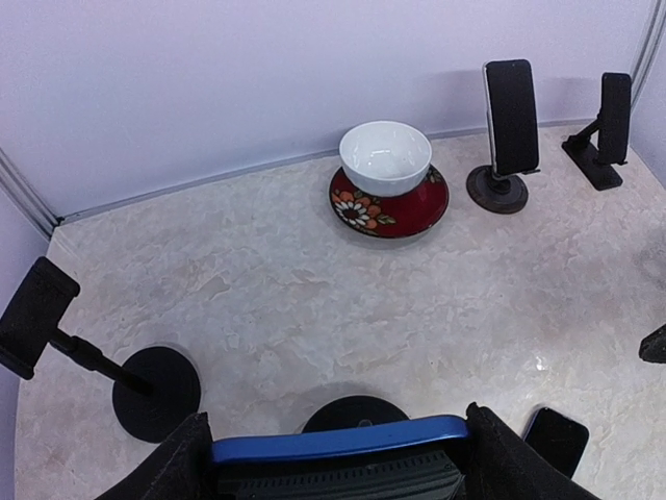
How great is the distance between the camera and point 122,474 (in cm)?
30.8

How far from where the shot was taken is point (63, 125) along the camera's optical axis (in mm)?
430

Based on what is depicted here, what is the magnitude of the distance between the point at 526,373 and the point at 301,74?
467 mm

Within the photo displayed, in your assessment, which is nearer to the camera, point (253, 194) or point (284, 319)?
point (284, 319)

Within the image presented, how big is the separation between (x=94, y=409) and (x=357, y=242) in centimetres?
39.5

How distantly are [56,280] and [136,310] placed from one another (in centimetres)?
26.2

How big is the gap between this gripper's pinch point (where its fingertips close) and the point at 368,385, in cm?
27.9

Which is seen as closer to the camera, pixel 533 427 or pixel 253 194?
pixel 533 427

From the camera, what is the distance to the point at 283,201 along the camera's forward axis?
0.511 m

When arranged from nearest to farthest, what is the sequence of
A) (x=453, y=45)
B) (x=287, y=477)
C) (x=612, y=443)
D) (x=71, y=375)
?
(x=287, y=477) < (x=612, y=443) < (x=71, y=375) < (x=453, y=45)

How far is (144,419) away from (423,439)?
366 millimetres

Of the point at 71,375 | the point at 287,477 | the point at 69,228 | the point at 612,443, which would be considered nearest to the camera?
the point at 287,477

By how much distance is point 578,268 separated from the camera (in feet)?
1.339

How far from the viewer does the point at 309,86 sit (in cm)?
48.6

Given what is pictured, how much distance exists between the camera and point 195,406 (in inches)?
13.77

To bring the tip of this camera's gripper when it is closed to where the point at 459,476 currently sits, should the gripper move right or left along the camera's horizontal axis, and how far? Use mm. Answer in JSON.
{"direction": "right", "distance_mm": 34}

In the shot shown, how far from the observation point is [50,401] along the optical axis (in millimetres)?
356

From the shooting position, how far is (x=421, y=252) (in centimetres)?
44.4

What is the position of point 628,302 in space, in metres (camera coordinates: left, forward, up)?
(-0.384, 0.370, -0.068)

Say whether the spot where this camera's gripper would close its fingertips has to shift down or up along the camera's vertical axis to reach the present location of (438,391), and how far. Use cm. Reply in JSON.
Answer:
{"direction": "down", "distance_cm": 9.2}

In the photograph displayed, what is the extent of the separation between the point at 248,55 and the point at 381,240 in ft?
0.979

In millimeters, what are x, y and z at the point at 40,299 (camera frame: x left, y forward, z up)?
(188, 181, -31)

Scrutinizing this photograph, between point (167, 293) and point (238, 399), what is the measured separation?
0.174 metres

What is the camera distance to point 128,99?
1.420 ft

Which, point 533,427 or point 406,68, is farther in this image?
point 406,68

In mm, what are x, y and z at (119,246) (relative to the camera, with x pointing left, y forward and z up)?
(326, 494, 6)

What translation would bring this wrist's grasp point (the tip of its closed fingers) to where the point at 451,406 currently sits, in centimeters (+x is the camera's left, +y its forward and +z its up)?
(-11.6, 24.1, -10.6)
